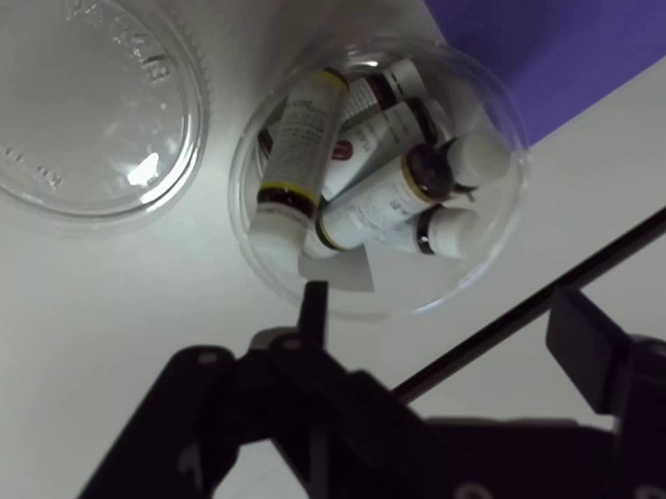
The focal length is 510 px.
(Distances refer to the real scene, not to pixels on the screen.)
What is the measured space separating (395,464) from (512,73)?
0.771 feet

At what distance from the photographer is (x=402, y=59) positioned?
0.806 ft

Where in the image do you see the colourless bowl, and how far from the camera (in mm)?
(425, 303), 309 mm

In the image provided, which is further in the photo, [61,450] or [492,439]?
[61,450]

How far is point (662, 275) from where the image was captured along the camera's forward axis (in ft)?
1.12

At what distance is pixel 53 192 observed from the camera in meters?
0.26

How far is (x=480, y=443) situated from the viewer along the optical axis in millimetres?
90

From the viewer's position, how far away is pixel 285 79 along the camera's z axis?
0.805ft

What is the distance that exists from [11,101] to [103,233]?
7.3cm

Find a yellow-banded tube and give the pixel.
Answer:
[300,144]

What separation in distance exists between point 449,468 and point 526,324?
11.66 inches

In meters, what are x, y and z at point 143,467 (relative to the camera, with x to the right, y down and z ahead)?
(-0.030, 0.035, 0.083)

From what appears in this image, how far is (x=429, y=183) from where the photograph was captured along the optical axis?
211 mm

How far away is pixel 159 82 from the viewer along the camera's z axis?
238mm

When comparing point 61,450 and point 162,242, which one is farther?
point 61,450

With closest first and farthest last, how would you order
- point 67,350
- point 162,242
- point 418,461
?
point 418,461 → point 162,242 → point 67,350

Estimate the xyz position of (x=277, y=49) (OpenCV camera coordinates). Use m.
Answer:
(-0.026, -0.093, 0.238)

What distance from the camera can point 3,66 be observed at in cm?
22.6

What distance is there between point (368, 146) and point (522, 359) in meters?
0.22
